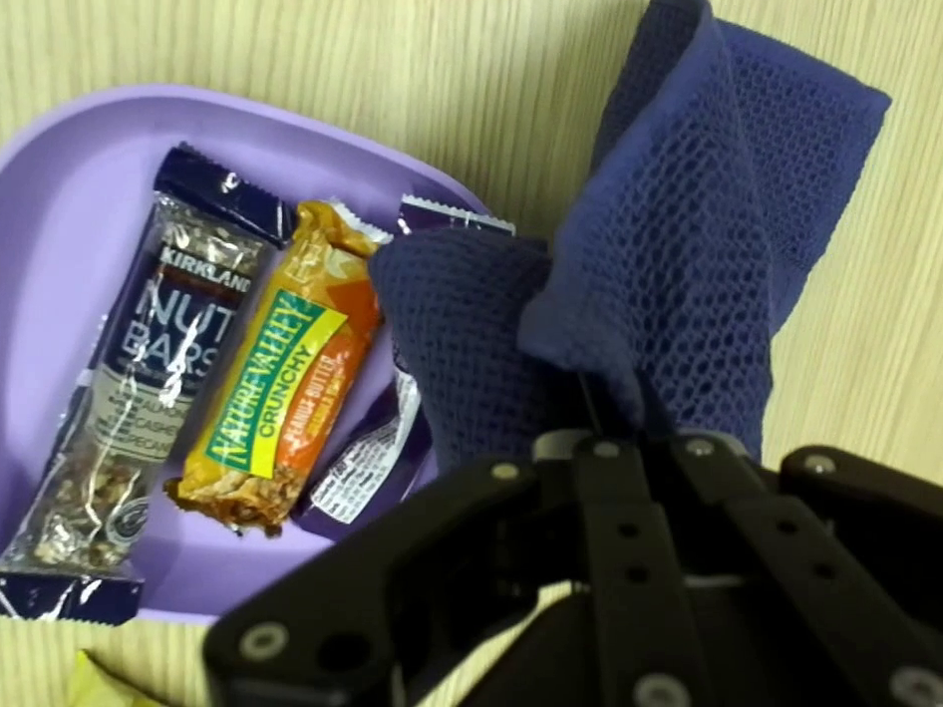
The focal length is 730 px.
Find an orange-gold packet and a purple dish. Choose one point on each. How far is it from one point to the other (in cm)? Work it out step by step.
Orange-gold packet: at (280, 391), depth: about 24.9 cm
Purple dish: at (59, 201), depth: about 23.6 cm
Difference across the image: about 9.2 cm
Depth difference = 24.9 - 23.6 = 1.3 cm
Total distance = sqrt(difference across the image^2 + depth difference^2) = sqrt(9.2^2 + 1.3^2) = 9.3 cm
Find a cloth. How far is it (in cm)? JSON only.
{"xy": [737, 214], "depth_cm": 17.6}
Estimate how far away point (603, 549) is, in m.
0.091
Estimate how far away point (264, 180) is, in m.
0.255
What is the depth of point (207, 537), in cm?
28.4
